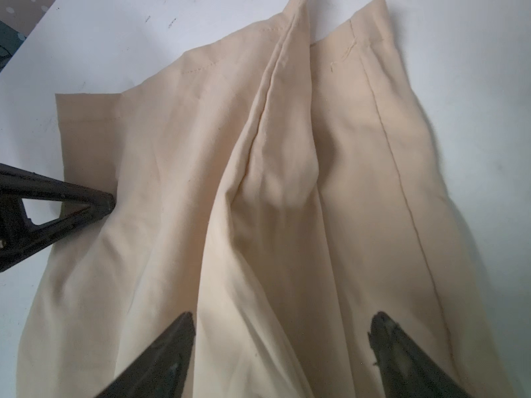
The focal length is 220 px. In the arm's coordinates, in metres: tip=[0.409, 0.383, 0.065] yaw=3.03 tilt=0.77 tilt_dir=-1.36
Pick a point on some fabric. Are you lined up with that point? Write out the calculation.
Fabric: at (263, 130)
Spot straight below the gripper: (303, 301)
Error right in the image ≈ -0.010 m
Error up in the image ≈ 0.087 m
Image right, in the arm's axes = (cos(yaw), sin(yaw)) = (cos(3.03), sin(3.03)) = (-0.994, 0.111)
Image up, in the arm's axes = (-sin(yaw), cos(yaw)) = (-0.111, -0.994)
Move = error right * image right + error up * image up = -0.010 * (-0.994, 0.111) + 0.087 * (-0.111, -0.994) = (0.000, -0.088) m
Goal = tip + move = (0.409, 0.383) + (0.000, -0.088) = (0.409, 0.295) m
Length of the move = sqrt(0.000^2 + (-0.088)^2) = 0.088 m
Lined up (within 0.02 m)? 0.088 >= 0.02, so no
